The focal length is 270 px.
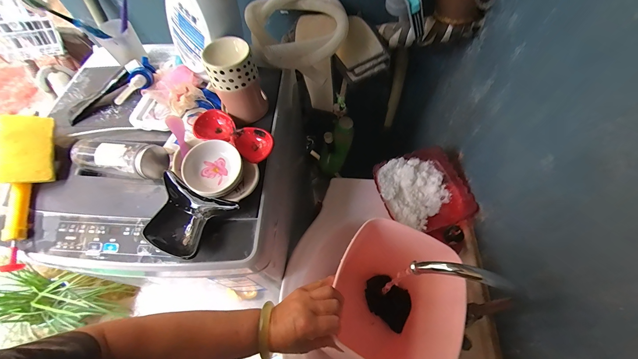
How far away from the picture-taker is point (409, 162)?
671 millimetres

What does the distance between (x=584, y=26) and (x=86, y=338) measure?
713 millimetres

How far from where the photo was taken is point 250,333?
35.9cm

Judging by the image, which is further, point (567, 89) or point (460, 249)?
point (460, 249)

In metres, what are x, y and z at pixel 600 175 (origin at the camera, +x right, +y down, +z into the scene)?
(0.349, -0.005, 0.334)

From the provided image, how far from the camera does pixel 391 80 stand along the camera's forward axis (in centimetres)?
87.2

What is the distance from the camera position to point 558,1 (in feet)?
1.371

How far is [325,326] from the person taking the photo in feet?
1.140

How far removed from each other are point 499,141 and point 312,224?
0.436m

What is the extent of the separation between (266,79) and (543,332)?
0.632 m

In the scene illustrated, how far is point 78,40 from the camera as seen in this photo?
142.8 cm

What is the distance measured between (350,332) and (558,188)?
0.490 m

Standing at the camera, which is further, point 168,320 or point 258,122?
point 258,122

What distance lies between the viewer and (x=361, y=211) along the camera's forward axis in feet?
2.179

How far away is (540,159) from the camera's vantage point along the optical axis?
17.06 inches

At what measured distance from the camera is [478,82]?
0.629m

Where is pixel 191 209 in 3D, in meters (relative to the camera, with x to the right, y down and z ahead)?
(-0.202, 0.047, 0.425)

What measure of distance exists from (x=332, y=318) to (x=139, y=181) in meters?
0.389

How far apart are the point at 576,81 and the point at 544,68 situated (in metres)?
0.069

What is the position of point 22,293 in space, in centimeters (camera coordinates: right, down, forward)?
(-115.1, 44.5, 104.5)

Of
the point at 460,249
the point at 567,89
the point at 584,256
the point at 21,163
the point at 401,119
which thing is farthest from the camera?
the point at 401,119

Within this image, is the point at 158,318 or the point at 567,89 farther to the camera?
the point at 567,89

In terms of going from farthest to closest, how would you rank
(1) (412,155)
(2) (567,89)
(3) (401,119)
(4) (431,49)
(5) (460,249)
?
(3) (401,119)
(4) (431,49)
(1) (412,155)
(5) (460,249)
(2) (567,89)
